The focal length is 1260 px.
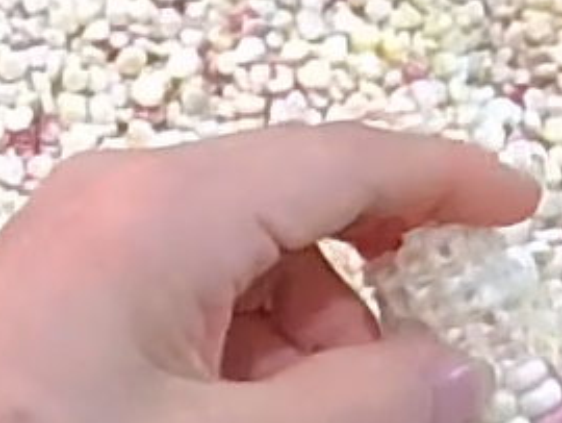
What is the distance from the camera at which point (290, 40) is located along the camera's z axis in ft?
1.44

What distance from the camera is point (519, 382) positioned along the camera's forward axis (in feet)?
0.71

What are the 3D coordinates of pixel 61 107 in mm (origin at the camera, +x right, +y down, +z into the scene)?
(-76, -36, 432)

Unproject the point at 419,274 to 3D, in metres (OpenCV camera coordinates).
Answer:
(0.024, 0.011, 0.222)

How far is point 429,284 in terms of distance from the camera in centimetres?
22.2

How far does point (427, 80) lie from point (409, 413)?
0.802 feet

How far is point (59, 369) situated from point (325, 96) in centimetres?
26.3

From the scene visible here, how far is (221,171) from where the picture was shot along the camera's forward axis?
19.1cm

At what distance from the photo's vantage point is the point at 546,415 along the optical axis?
0.708ft

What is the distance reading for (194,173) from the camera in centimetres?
19.1

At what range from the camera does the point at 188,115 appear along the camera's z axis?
440mm

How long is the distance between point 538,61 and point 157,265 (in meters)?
0.30

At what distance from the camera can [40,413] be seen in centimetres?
17.7

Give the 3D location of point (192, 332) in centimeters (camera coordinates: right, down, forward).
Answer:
(-1.3, 1.8, 18.8)

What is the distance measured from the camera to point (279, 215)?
0.19 m
